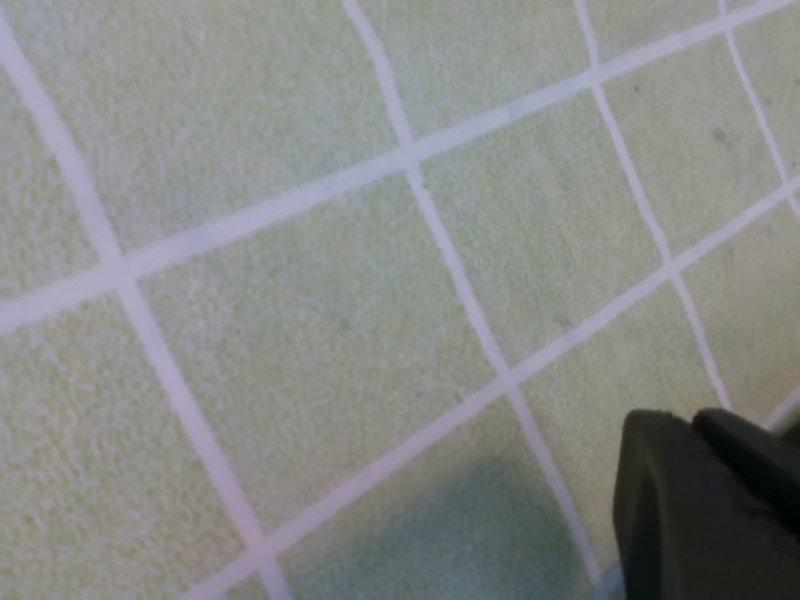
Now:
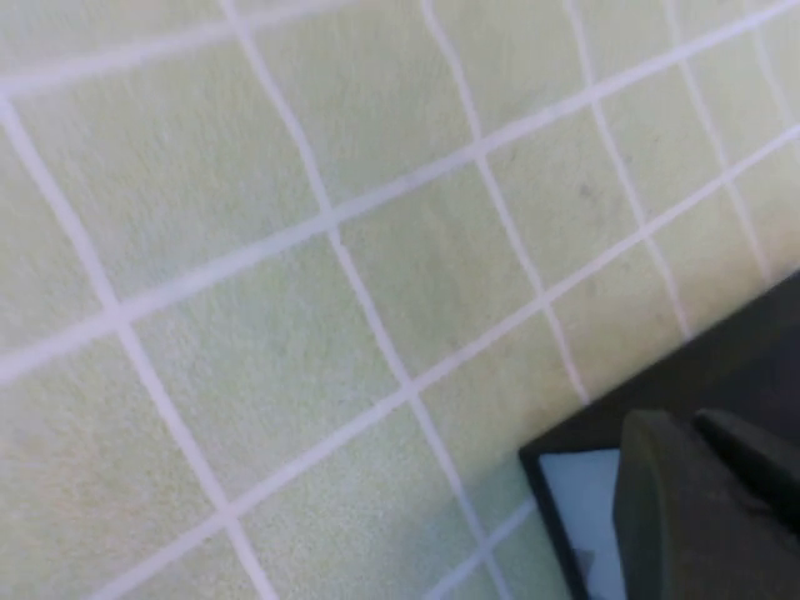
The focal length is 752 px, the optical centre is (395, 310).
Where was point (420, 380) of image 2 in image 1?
[522, 368]
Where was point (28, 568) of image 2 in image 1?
out of view
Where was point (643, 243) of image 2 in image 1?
[786, 202]
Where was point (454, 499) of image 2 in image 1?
[564, 527]
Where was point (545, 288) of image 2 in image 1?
[674, 253]
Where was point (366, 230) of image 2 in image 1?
[454, 169]
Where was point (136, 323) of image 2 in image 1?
[146, 281]
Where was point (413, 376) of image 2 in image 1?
[512, 363]
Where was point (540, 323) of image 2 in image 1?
[669, 296]
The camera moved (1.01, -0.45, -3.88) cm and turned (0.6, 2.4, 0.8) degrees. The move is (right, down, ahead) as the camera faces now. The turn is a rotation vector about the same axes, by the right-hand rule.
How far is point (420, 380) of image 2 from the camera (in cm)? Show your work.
Match in image 1: (522, 368)
Lens distortion: small
Without the rotation = (522, 368) rotated by (-0.6, -2.4, -0.8) degrees = (491, 374)
Parallax in x = 491 - 420 = 71 px
Pixels from centre = 491 - 395 = 96 px
Depth = (focal length * move right - pixels from centre * move ahead) / parallax = (752 * 1.01 - 96 * (-3.88)) / 71 = (759.52 - (-372.48)) / 71 = 1132 / 71 = 15.9 cm
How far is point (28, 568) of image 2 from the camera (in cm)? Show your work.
Match in image 1: out of view, so can't triangulate
Depth: about 11.9 cm
